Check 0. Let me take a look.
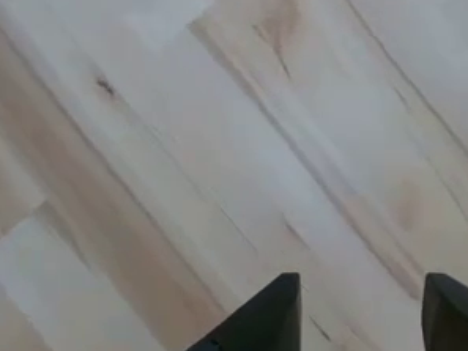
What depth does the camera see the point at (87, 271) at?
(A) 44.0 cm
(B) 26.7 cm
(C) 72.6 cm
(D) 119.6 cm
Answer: B
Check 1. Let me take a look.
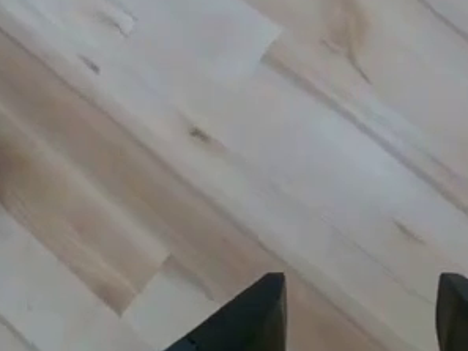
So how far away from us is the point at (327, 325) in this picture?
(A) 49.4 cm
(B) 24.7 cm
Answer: B
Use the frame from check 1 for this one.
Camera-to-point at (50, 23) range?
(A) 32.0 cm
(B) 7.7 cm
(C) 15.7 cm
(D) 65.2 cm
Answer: A
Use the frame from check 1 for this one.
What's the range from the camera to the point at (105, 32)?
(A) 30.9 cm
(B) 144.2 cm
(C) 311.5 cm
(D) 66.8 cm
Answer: A
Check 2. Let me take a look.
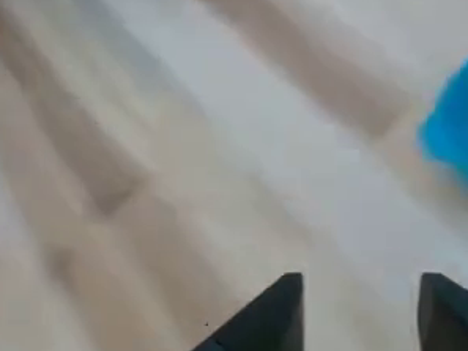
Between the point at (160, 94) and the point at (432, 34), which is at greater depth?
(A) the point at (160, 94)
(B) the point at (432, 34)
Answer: A
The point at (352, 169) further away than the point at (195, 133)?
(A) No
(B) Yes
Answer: A
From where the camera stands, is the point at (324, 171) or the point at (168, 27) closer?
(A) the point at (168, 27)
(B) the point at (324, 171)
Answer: B
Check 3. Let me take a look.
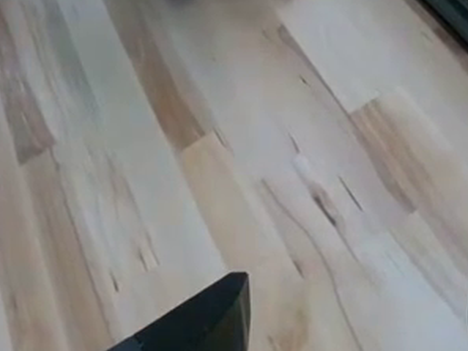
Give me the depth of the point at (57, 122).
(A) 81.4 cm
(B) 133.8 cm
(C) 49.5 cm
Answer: C
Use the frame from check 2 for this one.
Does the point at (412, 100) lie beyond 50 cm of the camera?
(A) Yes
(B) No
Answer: B
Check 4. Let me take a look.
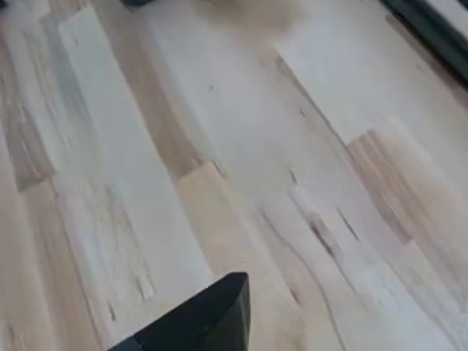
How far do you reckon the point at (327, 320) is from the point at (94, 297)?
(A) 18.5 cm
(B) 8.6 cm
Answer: A
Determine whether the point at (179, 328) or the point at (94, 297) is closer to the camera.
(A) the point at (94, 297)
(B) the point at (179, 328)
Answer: B
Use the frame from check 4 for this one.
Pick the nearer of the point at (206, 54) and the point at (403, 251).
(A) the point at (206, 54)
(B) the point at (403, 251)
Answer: B
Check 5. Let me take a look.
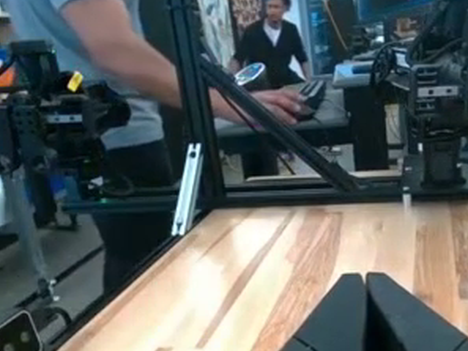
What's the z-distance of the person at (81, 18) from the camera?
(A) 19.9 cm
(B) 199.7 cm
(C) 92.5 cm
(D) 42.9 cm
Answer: C
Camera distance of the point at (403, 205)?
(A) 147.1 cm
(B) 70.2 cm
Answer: B
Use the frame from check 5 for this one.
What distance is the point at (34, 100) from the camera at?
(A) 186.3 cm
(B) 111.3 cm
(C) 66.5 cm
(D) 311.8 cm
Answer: C
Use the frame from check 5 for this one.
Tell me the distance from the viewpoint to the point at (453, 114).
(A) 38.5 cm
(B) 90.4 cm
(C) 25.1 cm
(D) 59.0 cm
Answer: D
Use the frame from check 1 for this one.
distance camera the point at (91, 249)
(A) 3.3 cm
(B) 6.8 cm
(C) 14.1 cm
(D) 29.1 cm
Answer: D
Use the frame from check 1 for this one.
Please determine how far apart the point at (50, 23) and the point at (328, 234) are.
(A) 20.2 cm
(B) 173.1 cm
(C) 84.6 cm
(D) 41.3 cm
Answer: A
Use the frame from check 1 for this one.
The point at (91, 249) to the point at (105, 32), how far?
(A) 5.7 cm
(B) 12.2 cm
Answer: B
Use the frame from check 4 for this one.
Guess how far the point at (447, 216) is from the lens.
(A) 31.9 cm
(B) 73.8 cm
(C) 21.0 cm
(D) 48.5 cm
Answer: A
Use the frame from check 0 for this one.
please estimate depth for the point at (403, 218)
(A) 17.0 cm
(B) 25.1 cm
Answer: B
